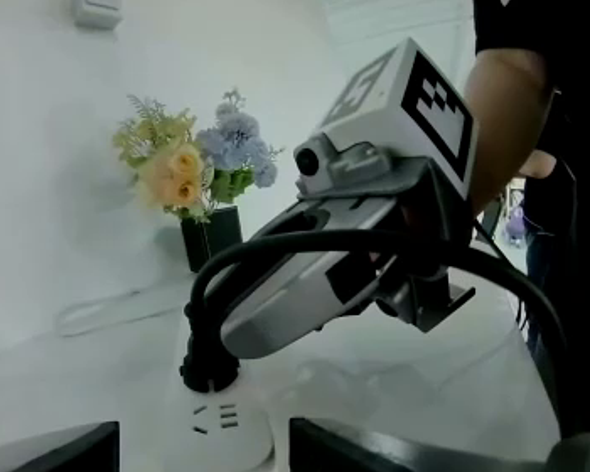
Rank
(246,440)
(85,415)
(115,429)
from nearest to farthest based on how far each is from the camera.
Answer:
1. (115,429)
2. (246,440)
3. (85,415)

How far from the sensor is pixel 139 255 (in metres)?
0.431

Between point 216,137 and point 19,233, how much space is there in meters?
0.339

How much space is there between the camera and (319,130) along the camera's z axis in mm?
178

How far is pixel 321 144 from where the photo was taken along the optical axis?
0.168 meters

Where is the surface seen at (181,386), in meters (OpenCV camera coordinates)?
(-0.063, 0.087, 0.120)

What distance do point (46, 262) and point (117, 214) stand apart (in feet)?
0.512

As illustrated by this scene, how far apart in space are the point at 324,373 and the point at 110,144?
0.506m

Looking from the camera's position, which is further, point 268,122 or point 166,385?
point 268,122

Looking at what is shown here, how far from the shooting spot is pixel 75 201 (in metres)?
0.329

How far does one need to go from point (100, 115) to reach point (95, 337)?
0.407 metres

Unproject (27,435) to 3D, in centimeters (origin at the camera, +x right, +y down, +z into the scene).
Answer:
(-19.6, 14.7, 8.2)

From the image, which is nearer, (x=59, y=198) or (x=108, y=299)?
(x=59, y=198)

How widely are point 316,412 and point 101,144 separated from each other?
1.708 ft

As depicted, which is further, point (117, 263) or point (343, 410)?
point (117, 263)

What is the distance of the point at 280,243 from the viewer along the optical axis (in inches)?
3.64

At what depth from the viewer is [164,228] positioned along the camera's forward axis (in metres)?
0.491

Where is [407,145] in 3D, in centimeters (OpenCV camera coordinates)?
(5.6, -4.5, 13.1)

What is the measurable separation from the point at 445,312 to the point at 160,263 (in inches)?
19.10

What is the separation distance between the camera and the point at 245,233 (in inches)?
29.81

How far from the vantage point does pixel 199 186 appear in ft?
1.001

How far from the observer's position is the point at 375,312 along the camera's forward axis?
0.969 ft

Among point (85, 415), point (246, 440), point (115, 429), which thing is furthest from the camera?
point (85, 415)
